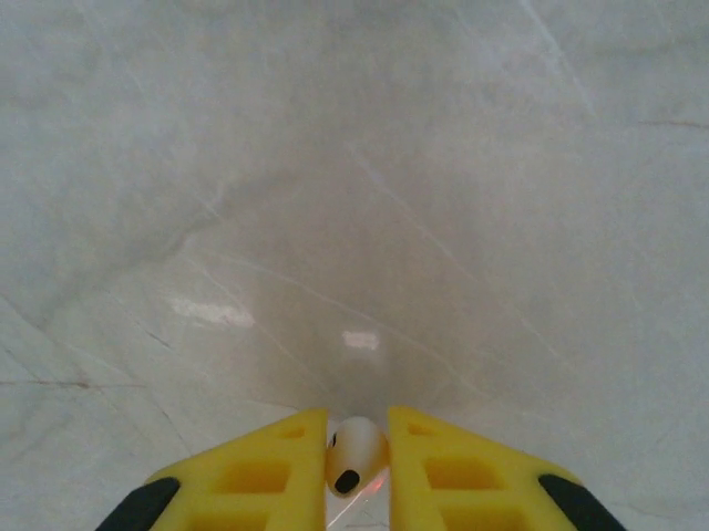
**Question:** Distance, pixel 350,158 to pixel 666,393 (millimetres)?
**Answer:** 87 millimetres

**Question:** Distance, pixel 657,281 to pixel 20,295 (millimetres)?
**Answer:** 128 millimetres

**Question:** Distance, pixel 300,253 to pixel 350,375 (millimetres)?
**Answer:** 30 millimetres

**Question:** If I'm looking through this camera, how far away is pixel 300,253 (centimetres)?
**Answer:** 8.3 centimetres

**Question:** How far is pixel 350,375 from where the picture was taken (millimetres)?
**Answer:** 95 millimetres

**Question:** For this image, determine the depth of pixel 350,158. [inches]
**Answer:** 3.0 inches

